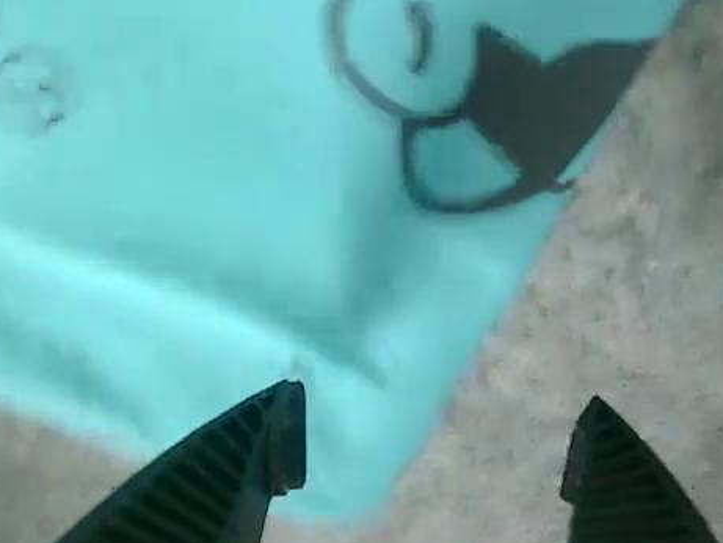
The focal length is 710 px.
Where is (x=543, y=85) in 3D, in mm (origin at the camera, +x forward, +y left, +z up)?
(136, -35, 35)

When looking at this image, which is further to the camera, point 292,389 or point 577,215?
point 577,215

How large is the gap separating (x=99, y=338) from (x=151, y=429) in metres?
0.032

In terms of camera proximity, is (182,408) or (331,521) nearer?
(182,408)

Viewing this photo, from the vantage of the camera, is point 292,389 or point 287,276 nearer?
point 292,389

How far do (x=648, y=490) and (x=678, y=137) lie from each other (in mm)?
76

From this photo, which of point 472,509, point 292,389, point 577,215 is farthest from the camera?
point 472,509

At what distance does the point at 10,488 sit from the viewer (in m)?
0.200

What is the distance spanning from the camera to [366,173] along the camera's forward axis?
0.146 m

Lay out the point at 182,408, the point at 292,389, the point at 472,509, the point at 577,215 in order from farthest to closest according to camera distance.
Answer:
the point at 472,509 > the point at 182,408 > the point at 577,215 > the point at 292,389

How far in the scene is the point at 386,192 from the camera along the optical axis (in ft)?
0.487

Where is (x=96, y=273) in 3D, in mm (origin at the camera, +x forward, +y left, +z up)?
(159, 60, -1)

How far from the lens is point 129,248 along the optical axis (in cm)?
15.6

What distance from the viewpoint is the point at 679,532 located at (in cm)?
8.9

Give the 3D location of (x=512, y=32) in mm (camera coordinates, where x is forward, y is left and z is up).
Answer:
(130, -27, 44)

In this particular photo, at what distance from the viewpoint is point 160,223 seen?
0.152 metres

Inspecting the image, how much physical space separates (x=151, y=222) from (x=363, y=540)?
120 millimetres

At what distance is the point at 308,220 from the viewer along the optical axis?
0.152 meters

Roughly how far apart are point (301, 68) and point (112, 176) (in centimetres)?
4.6

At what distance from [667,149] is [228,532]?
0.361ft

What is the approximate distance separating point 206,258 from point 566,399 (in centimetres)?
9.7

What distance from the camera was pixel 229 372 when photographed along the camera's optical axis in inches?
6.91

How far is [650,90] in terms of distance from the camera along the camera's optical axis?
0.136 metres
